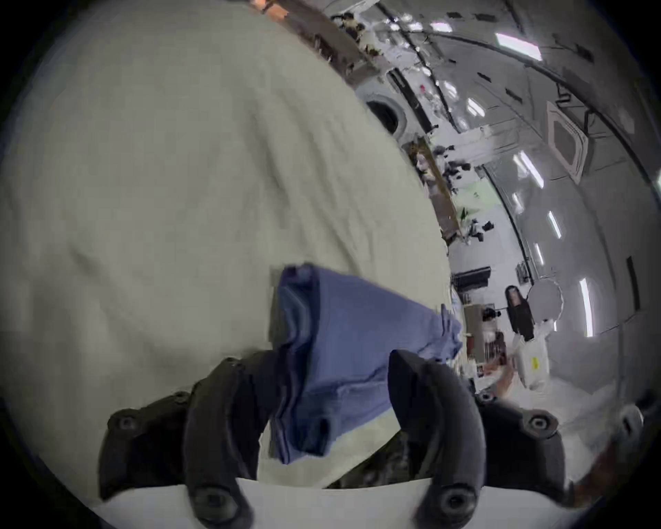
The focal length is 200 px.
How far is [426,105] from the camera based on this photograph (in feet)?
3.09
